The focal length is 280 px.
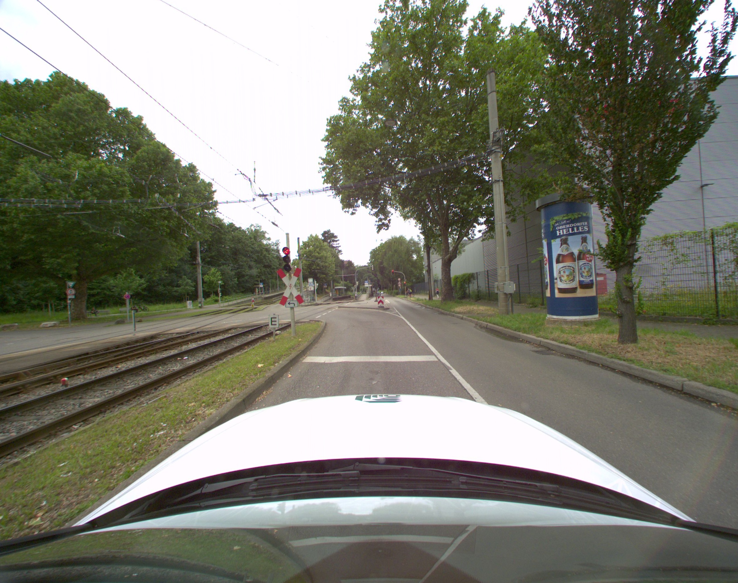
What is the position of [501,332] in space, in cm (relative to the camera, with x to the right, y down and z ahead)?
(460, 151, 997)

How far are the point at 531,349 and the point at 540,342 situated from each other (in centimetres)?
65

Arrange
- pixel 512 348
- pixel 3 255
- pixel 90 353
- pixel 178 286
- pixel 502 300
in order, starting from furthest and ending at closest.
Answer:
pixel 178 286, pixel 3 255, pixel 502 300, pixel 90 353, pixel 512 348

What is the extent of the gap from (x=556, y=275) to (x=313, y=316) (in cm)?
1404

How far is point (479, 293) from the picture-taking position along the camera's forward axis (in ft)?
82.1

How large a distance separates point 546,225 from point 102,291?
6180 cm

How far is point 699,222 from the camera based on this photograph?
1594 centimetres

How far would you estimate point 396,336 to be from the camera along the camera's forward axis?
9.24 m

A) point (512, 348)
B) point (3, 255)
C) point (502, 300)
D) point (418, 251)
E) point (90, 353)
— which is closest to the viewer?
point (512, 348)

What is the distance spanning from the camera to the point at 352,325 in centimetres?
1260

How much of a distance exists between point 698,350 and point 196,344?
13778 mm

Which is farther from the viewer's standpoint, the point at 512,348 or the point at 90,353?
the point at 90,353

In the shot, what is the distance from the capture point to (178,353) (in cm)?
809

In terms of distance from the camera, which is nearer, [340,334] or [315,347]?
[315,347]

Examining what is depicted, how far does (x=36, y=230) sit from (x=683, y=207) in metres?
43.1

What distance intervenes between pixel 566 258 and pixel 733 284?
4.19 meters

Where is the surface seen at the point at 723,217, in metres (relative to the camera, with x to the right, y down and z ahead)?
(20.16, -4.15, 15.92)

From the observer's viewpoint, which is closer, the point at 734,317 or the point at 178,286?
the point at 734,317

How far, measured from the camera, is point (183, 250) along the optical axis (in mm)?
34401

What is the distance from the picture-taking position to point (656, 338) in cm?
601

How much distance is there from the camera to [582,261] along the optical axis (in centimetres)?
835

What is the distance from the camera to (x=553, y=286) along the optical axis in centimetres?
887

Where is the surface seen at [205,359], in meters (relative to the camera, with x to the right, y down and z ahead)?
(-4.27, 1.73, 6.98)
